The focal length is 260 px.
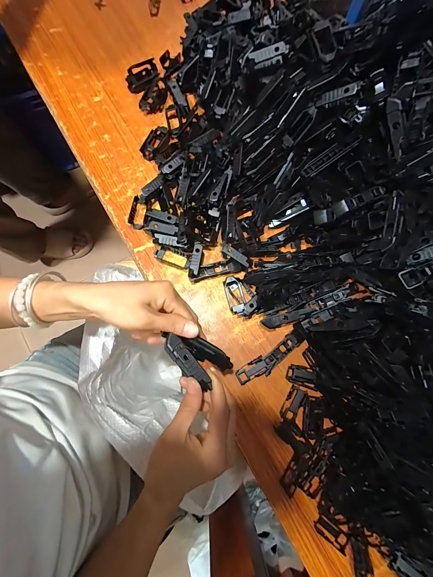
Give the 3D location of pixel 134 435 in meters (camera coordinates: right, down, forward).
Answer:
(-0.099, 0.178, 0.314)

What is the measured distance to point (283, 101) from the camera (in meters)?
0.322

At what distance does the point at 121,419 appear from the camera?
327mm

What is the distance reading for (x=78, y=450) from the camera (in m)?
0.283

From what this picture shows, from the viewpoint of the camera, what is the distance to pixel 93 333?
36.6 cm

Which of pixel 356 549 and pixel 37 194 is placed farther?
pixel 37 194

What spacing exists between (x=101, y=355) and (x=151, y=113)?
372 mm

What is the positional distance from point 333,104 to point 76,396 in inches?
18.98

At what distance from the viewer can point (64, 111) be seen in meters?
0.400

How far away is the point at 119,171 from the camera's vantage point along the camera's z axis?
381 mm

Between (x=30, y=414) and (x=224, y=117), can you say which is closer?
(x=30, y=414)

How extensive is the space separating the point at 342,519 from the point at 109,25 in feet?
2.558

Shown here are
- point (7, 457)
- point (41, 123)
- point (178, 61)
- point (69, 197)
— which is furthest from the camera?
point (69, 197)

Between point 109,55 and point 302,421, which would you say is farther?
point 109,55

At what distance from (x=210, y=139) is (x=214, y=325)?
261 millimetres

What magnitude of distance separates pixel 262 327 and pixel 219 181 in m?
0.201

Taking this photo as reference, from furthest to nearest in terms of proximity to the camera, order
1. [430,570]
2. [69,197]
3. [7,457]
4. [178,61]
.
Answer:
1. [69,197]
2. [178,61]
3. [430,570]
4. [7,457]

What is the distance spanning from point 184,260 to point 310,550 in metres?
0.361

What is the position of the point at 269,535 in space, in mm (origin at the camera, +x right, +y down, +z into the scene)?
(149, 695, 727)

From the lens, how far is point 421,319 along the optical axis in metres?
0.272

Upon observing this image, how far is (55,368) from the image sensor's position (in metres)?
0.379

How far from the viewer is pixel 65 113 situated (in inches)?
15.75

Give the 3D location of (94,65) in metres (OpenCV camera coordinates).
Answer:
(-0.198, -0.362, 0.420)
